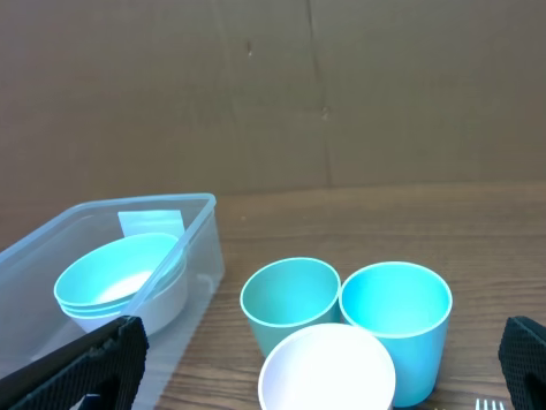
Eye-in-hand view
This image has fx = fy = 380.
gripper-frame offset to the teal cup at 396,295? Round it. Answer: Right 6 centimetres / down 12 centimetres / forward 17 centimetres
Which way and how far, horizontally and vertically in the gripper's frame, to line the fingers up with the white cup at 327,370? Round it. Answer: Right 1 centimetre; down 11 centimetres
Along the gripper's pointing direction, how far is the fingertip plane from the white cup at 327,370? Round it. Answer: About 9 centimetres
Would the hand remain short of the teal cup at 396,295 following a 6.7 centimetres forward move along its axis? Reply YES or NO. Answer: YES
